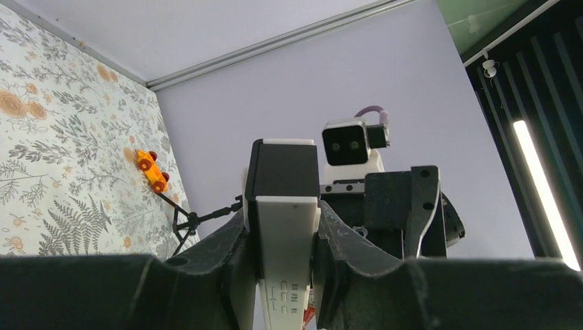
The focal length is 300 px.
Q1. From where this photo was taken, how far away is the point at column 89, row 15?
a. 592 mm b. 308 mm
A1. a. 592 mm

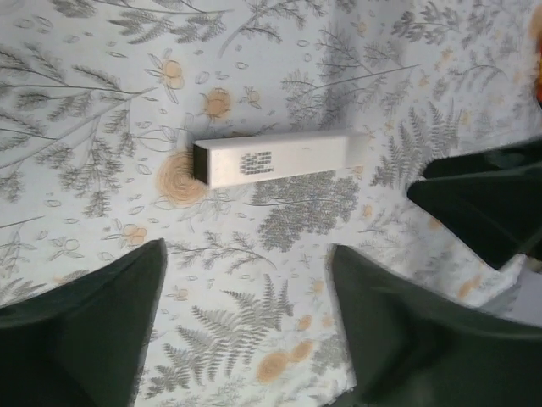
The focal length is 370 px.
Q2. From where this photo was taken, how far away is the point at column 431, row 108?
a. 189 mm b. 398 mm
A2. b. 398 mm

